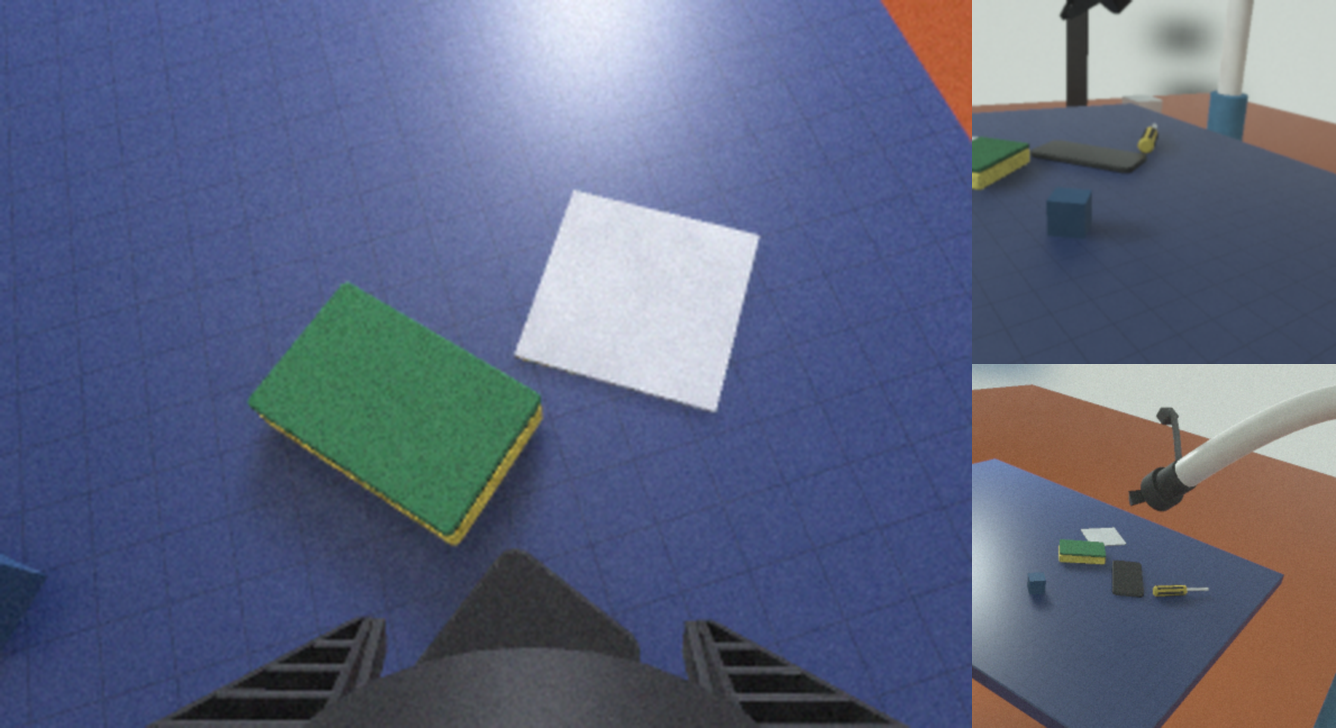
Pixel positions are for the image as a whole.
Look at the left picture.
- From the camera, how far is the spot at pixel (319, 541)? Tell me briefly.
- Its depth is about 361 millimetres.
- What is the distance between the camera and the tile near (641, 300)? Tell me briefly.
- I'd say 384 millimetres.
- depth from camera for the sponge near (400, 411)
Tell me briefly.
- Estimated at 353 millimetres.
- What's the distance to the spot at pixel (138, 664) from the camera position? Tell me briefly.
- It's roughly 350 millimetres from the lens.
